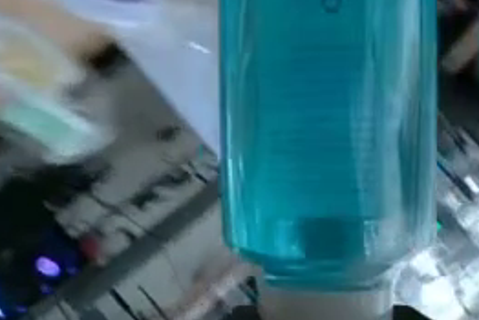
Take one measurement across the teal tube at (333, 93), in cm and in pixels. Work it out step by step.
Actual size ≈ 3.2 cm
Opposite edges: (220, 93), (436, 93)
Size in the image = 436 - 220 = 216 px
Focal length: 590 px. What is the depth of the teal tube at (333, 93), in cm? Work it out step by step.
Depth = focal length · actual size / size in the image = 590 · 3.2 / 216 = 8.7 cm
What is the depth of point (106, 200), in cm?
286.3
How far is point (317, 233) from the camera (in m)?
0.08
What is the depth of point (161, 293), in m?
2.88
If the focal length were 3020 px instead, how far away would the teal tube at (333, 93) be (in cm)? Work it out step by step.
Depth = focal length · actual size / size in the image = 3020 · 3.2 / 216 = 44.7 cm
